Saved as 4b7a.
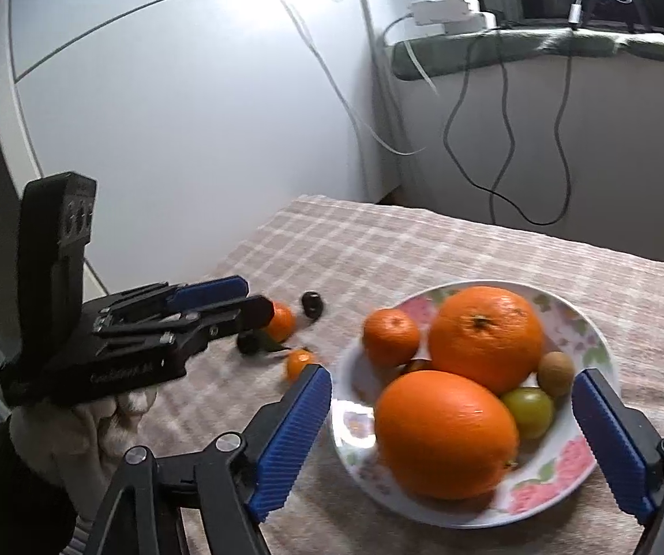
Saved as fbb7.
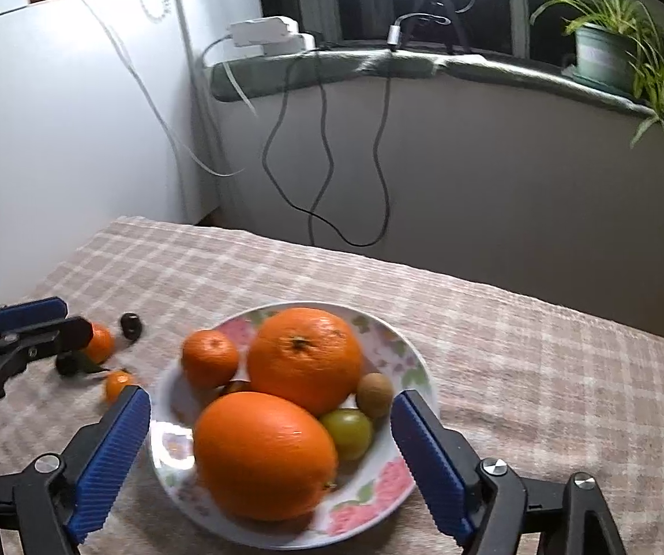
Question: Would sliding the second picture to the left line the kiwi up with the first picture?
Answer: No

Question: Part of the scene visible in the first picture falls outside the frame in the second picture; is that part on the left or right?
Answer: Left

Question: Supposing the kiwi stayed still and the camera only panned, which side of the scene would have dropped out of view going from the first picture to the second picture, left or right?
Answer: Left

